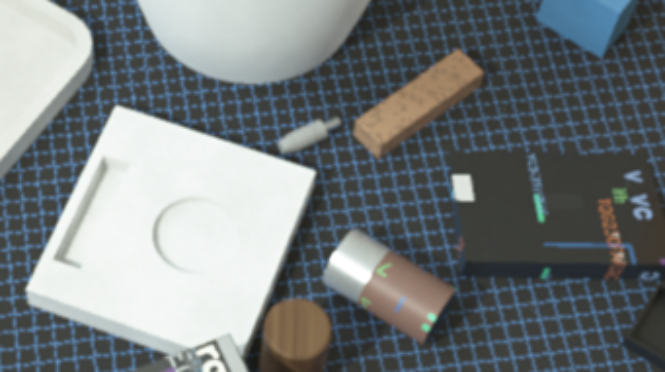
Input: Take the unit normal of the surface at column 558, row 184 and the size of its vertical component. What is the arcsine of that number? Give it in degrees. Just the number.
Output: 77
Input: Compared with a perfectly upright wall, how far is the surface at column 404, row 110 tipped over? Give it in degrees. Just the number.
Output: 89
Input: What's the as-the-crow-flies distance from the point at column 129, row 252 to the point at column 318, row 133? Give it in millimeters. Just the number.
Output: 130
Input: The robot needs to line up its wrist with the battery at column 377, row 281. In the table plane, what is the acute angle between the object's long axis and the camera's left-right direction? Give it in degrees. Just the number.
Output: 33
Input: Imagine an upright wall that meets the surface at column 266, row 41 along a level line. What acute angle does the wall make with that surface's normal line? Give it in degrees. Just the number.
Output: 79
